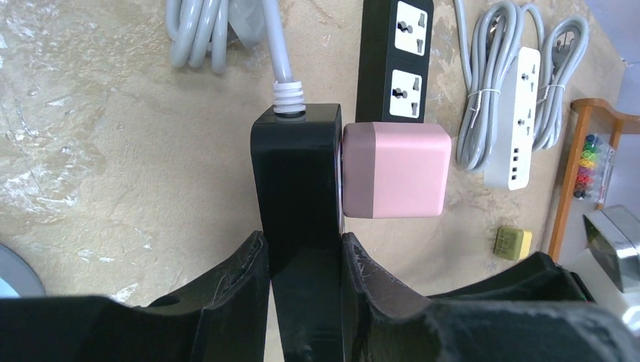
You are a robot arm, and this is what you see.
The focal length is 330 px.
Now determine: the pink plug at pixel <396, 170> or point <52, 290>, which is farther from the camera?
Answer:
point <52, 290>
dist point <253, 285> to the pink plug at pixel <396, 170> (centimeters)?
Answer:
roughly 7.9 centimeters
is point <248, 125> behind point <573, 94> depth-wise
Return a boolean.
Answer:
false
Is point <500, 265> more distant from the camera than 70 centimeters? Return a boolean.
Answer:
false
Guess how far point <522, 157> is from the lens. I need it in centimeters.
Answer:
roughly 37.7 centimeters
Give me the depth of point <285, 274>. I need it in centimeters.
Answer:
roughly 13.7 centimeters
